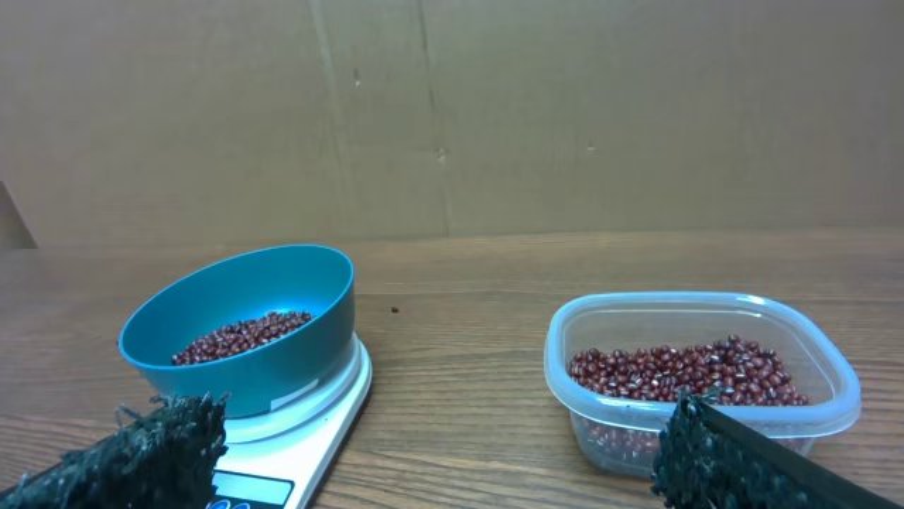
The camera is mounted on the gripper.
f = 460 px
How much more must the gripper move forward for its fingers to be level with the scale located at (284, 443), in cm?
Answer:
Roughly 15.4 cm
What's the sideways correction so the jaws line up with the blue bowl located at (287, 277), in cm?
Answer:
14.9 cm left
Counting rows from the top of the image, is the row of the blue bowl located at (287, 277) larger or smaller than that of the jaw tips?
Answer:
Smaller
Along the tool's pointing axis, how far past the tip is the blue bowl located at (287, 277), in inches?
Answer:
Roughly 11.7 in
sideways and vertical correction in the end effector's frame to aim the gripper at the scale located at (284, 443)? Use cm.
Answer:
11.2 cm left and 17.5 cm down
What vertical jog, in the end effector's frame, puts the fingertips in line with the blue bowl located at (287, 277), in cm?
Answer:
12.4 cm down
